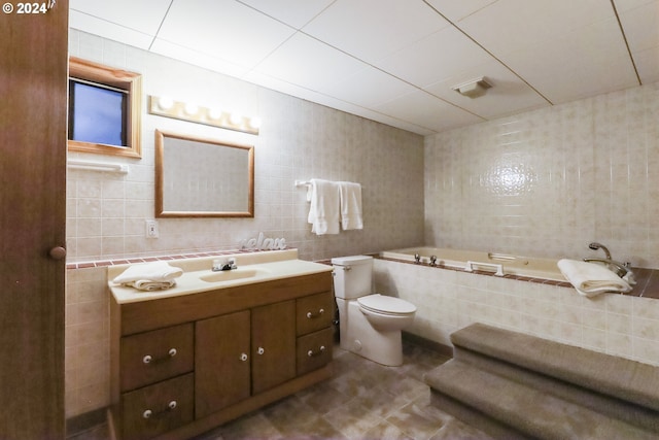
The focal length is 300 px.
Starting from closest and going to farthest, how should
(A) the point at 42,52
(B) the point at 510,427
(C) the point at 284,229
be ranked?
(A) the point at 42,52 → (B) the point at 510,427 → (C) the point at 284,229

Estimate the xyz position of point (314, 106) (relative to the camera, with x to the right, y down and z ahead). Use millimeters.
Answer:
(-140, -1063, 2775)

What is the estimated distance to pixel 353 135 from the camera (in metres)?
3.11

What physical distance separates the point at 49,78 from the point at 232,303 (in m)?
1.18

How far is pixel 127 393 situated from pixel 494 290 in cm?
230

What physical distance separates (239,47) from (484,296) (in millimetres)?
2430

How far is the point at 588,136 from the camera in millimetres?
2688

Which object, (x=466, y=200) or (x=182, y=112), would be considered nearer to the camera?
(x=182, y=112)

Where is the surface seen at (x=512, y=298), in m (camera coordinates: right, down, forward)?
(1.29, 0.55, 2.08)

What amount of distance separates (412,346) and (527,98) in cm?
245

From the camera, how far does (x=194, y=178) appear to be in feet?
6.88

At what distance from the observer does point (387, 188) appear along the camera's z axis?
11.3ft

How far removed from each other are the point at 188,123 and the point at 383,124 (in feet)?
7.00

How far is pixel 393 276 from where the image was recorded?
2.87 m

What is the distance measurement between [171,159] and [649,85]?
12.3ft

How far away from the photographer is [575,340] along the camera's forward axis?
5.97 feet

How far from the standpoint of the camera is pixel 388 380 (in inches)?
81.7

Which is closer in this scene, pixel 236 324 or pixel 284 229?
pixel 236 324

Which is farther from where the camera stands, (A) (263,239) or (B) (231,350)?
(A) (263,239)

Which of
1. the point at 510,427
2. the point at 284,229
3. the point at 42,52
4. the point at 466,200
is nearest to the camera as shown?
the point at 42,52

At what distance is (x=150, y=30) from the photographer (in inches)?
66.6

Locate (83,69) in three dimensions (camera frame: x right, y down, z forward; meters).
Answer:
(-1.41, -0.86, 1.69)

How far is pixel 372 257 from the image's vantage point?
294cm
